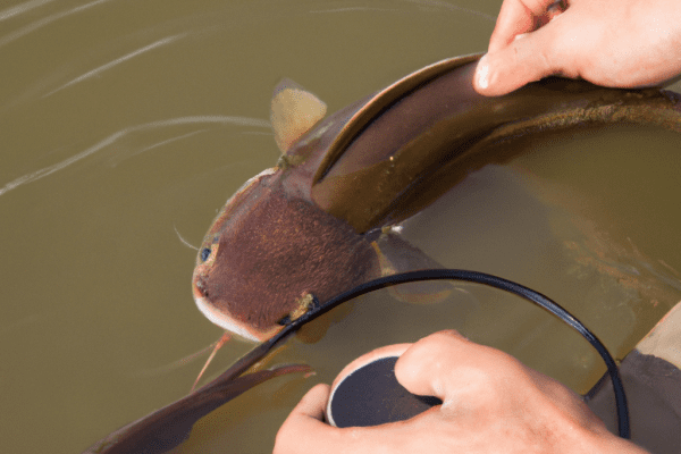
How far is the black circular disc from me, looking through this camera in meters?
Its depth is about 0.412m.

